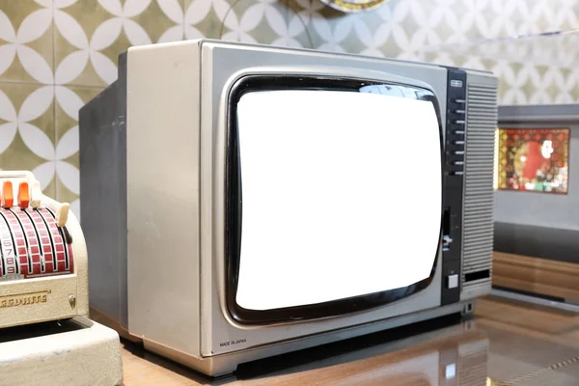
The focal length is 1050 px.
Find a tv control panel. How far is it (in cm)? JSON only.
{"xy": [453, 184], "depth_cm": 147.3}
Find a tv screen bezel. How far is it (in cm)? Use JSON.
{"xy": [237, 202], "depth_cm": 119.6}
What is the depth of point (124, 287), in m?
1.315
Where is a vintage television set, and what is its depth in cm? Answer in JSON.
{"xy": [283, 196], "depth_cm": 123.6}
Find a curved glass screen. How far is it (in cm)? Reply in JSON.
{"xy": [336, 195], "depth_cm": 128.7}
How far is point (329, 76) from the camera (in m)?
1.275
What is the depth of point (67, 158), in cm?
149.4
